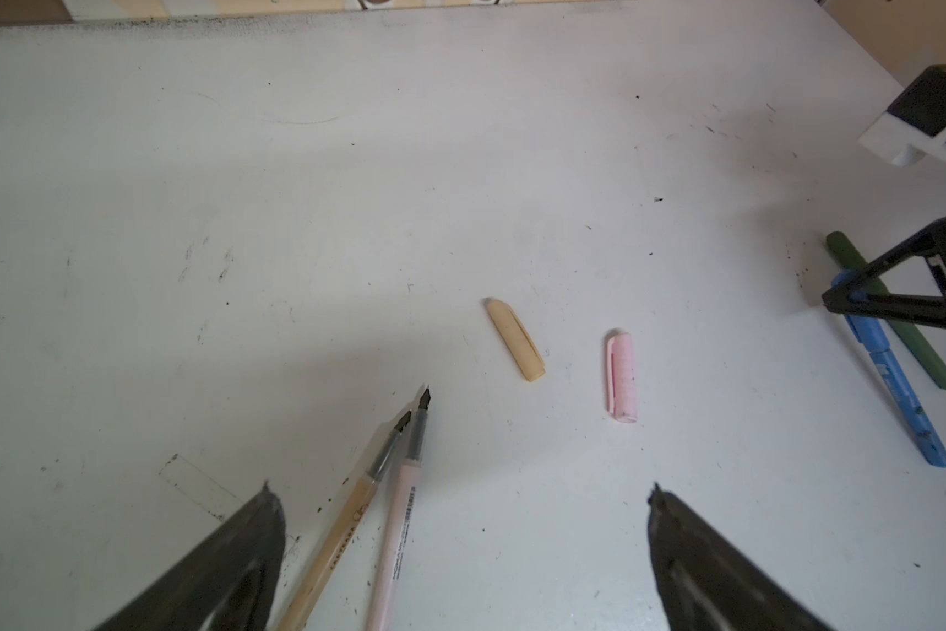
To slide the pink cap at (620, 344) until it touches the pale pink pen at (381, 608), which way, left or right, must the pink cap at (620, 344) be pushed as seen in the image? left
To move the pink cap at (620, 344) onto the spot of the tan pen at (341, 532) by the shortest path, which way does it go in the image, left or right? left
Which is safer from a crop that removes the top part of the photo, the pale pink pen at (381, 608) or the pink cap at (620, 344)? the pale pink pen
